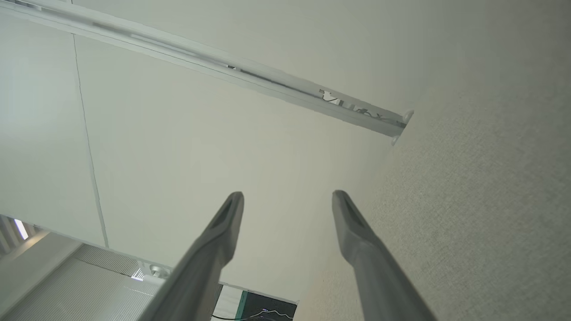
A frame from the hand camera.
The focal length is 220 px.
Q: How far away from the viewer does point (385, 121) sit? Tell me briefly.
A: The scene depth at point (385, 121) is 25.4 inches.
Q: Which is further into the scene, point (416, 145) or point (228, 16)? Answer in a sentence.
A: Of point (416, 145) and point (228, 16), the one with the larger depth is point (228, 16).
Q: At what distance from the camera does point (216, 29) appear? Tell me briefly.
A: The scene depth at point (216, 29) is 23.8 inches.
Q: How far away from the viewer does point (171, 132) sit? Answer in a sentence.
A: In this image, the depth of point (171, 132) is roughly 29.5 inches.
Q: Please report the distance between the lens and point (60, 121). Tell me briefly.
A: The z-distance from the camera to point (60, 121) is 29.1 inches.
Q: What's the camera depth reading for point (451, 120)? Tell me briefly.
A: Point (451, 120) has a depth from the camera of 9.9 inches.
